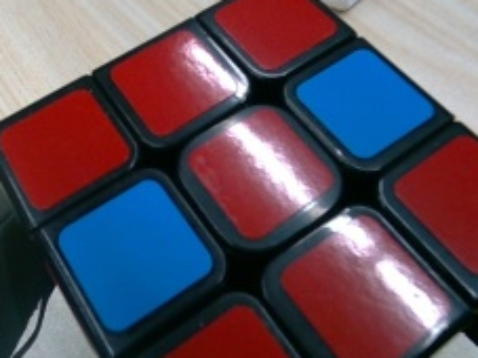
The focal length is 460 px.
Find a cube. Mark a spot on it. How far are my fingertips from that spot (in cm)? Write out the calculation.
Where the fingertips would meet: pixel (229, 188), depth ≈ 11.2 cm
Cube: pixel (274, 194), depth ≈ 6.2 cm
Forward = object depth - fingertip depth = 6.2 - 11.2 = -5.0 cm
Right of the fingertips ≈ 0.2 cm
Down from the fingertips ≈ -0.2 cm
Distance = √(forward² + right² + down²) = √((-5.0)² + 0.2² + (-0.2)²) = 5.0 cm
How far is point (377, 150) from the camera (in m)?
0.064
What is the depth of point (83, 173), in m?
0.065
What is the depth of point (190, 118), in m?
0.068
